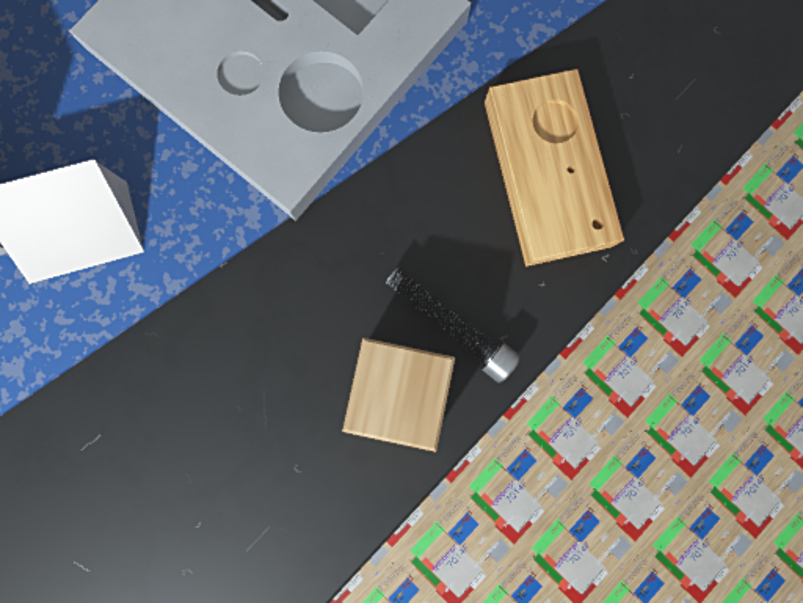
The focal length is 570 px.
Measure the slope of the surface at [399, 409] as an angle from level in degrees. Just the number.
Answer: 0
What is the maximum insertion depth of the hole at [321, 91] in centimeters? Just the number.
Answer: 1.1
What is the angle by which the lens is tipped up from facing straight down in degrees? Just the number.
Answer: 6
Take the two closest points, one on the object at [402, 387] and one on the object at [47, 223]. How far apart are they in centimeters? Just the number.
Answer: 13.1
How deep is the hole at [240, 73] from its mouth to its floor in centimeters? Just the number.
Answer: 0.3
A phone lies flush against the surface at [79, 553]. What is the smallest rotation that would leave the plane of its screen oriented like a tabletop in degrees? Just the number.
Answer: 0
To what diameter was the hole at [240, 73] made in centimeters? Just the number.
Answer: 2.5
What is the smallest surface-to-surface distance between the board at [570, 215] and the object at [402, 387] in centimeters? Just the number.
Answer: 6.7
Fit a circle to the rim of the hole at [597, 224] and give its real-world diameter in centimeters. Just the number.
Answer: 0.6
